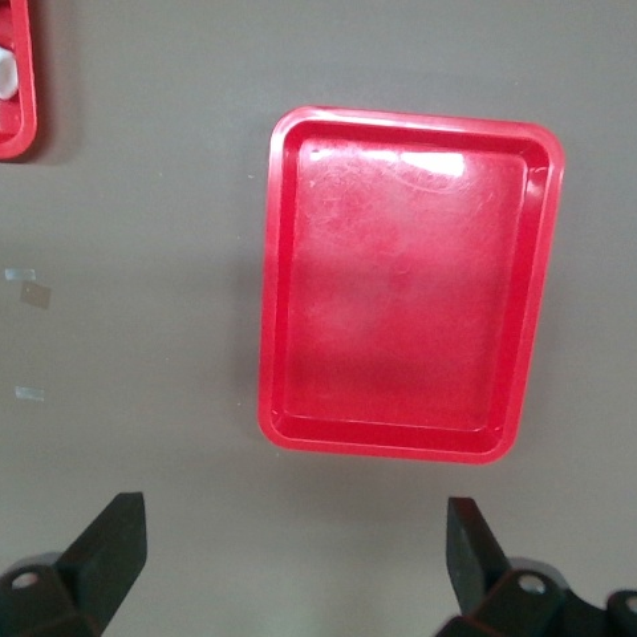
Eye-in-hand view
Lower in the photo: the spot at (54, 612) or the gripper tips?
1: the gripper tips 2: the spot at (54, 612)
2
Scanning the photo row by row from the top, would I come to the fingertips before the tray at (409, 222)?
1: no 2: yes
1
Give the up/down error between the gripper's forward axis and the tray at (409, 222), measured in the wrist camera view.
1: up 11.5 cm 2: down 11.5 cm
1
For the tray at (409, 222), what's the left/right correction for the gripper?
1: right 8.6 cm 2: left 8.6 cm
1
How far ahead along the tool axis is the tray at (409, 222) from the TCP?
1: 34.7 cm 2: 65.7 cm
1
